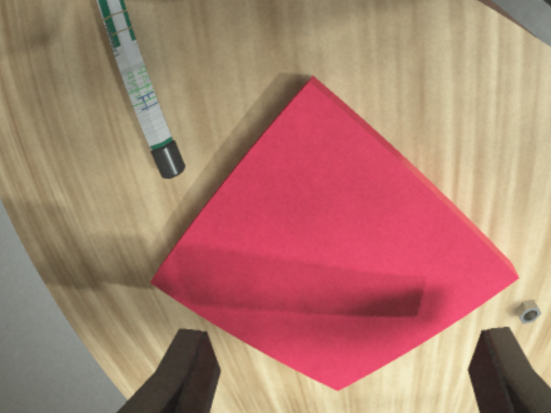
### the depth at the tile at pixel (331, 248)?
about 12 cm

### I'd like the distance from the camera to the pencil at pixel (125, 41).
about 10 cm

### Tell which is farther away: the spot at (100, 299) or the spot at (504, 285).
the spot at (100, 299)

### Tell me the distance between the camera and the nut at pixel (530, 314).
about 13 cm

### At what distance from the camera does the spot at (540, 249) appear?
about 12 cm

